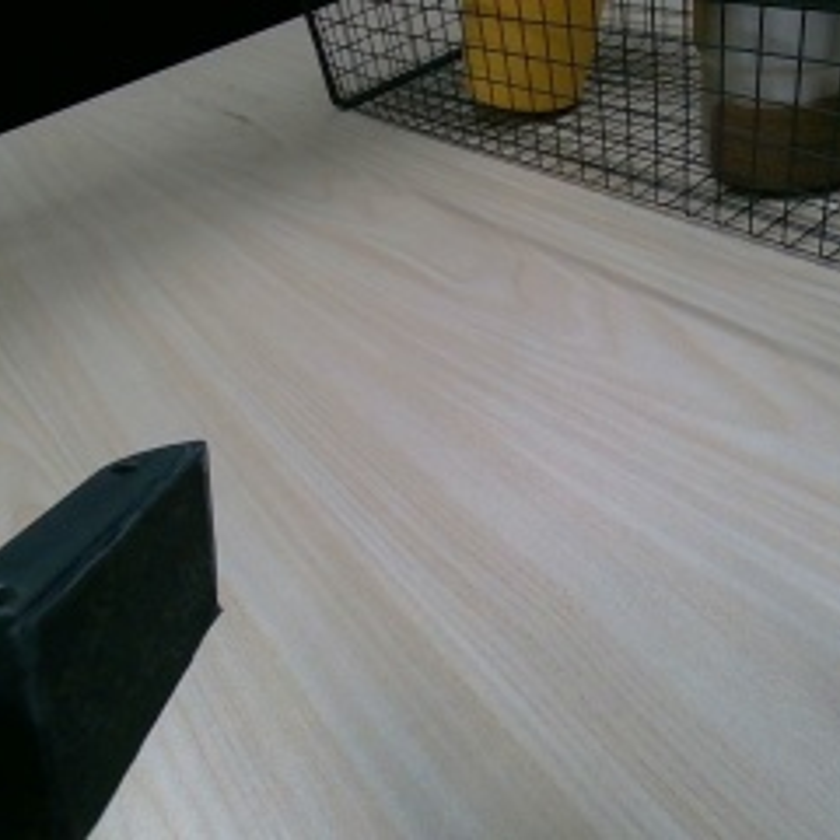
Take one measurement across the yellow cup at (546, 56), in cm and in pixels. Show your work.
True size ≈ 6.0 cm
Edges: (467, 56), (593, 56)
Size in pixels = 593 − 467 = 126 px
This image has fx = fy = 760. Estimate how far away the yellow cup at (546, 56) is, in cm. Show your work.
Depth = focal length × true size / size in pixels = 760 × 6.0 / 126 = 36.2 cm
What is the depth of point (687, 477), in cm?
19.0
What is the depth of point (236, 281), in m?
0.31
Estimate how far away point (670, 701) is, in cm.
14.9
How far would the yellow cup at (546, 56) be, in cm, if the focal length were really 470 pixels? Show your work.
Depth = focal length × true size / size in pixels = 470 × 6.0 / 126 = 22.4 cm
